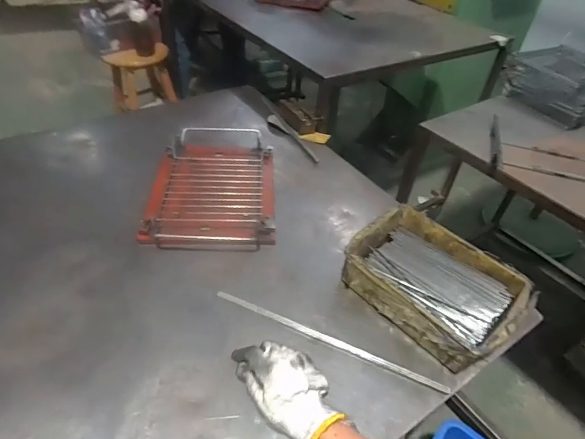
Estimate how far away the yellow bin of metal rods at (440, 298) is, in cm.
61.7
